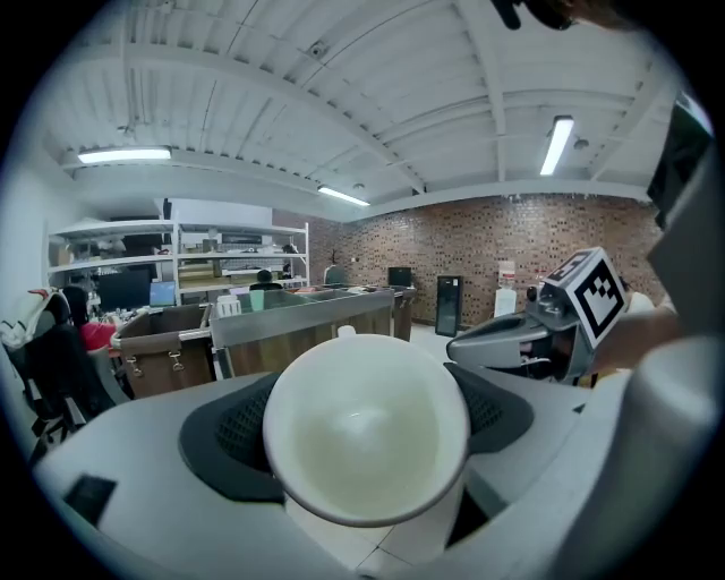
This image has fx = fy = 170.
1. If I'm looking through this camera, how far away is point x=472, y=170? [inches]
Around 90.8 in
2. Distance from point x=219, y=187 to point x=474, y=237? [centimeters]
Around 439.2 cm
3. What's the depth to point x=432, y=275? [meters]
Around 3.194 m
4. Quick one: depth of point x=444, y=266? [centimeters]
Around 302.1 cm
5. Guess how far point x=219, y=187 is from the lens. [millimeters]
Around 2079 mm
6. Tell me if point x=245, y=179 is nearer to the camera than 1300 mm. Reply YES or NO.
NO
